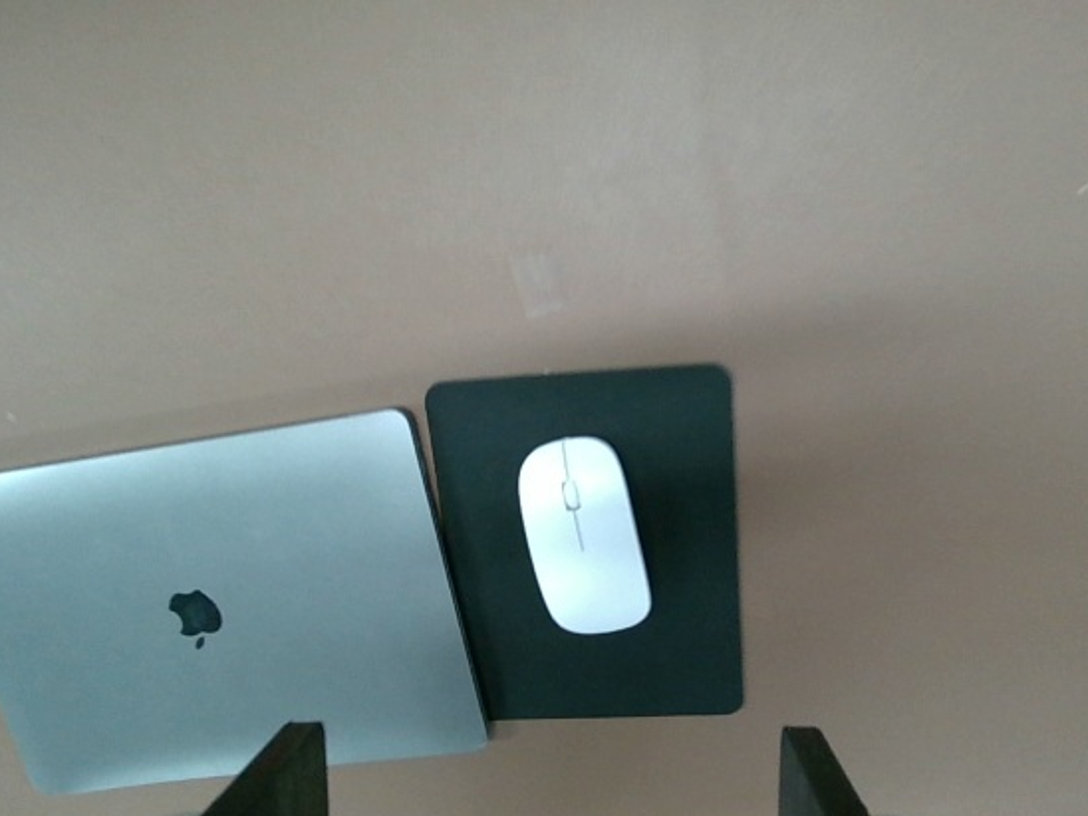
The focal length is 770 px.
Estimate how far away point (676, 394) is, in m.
0.398
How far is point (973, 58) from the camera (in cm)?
34.6
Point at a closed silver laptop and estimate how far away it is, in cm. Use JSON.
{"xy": [221, 594], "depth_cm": 43.8}
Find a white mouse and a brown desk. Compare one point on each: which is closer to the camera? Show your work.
White mouse: pixel (584, 533), depth: about 40.9 cm
Brown desk: pixel (916, 227), depth: about 36.9 cm
Comparison: 36.9 < 40.9
Closer to the camera: brown desk
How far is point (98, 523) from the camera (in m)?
0.431
